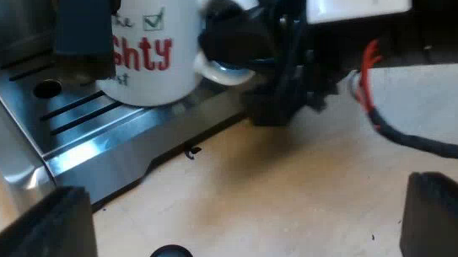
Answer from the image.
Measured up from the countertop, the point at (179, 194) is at 0 centimetres.
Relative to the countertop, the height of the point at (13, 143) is 5 centimetres.
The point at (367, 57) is 15 centimetres above the countertop.
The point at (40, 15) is 8 centimetres above the countertop.
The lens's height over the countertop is 31 centimetres.
